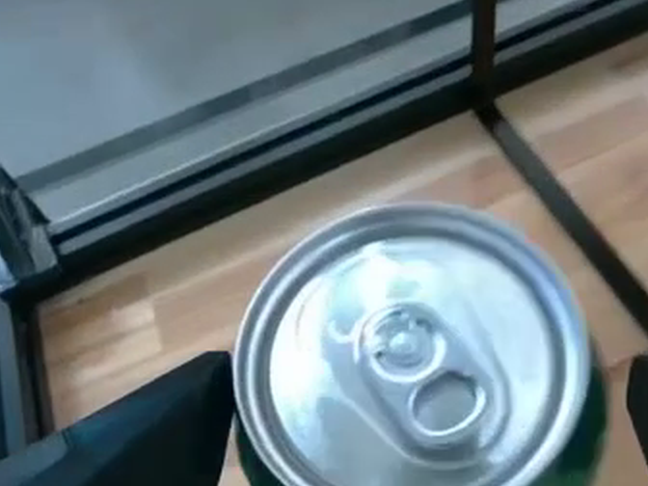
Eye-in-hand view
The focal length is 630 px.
Operator: How far off are the gripper fingertips from the can at column 419, row 388 (centimetres)?
Robot: approximately 1.9cm
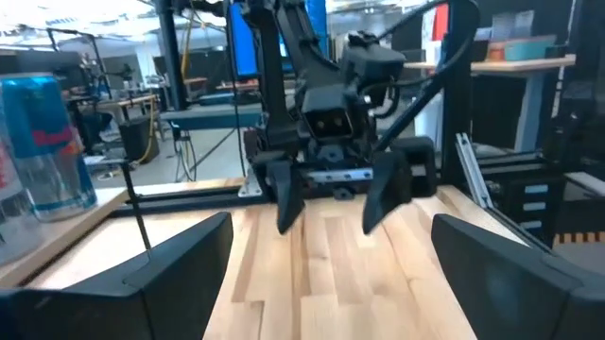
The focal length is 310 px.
Operator: How far off are the gripper fingertips from the can at column 39, row 128 (centimetres)?
Robot: approximately 30.0cm
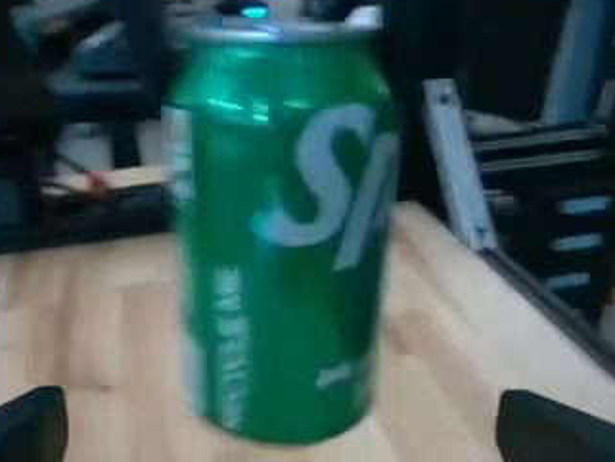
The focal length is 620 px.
Operator: How far off are the gripper fingertips from the green can at column 280, row 117 (centimetres)?
Robot: approximately 7.5cm
